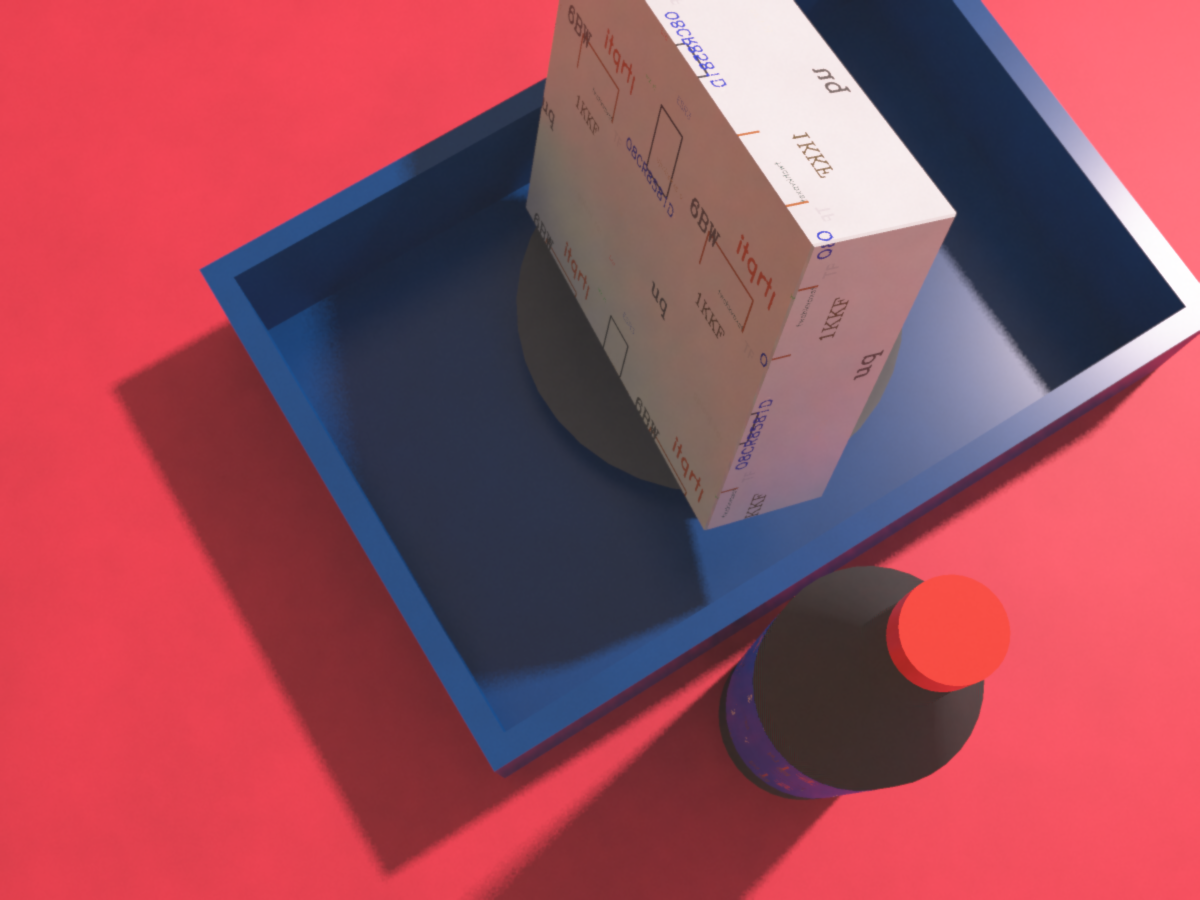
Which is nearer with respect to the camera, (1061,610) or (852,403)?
(852,403)

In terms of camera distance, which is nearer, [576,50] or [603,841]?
[576,50]

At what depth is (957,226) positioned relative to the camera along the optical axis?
74.3cm

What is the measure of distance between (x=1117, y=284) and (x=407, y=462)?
0.352 m

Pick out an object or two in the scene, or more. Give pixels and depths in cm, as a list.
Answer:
- box [730, 234]: 53.0 cm

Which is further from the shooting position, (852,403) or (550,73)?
(550,73)

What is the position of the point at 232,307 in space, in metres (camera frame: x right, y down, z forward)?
(-0.164, -0.064, 0.654)

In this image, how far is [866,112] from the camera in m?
0.527

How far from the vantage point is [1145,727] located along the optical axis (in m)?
0.683

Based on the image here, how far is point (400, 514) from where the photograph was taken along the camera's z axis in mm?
704

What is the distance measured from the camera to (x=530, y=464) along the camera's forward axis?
710 mm

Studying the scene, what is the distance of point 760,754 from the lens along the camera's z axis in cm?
57.7

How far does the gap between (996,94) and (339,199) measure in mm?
318

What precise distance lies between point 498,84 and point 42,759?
0.402m

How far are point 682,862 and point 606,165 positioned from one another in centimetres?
31.4

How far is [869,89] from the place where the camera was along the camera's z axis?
76.3 cm

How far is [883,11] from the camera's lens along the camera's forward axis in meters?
0.762

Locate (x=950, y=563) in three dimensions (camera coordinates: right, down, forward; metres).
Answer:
(0.168, 0.055, 0.702)
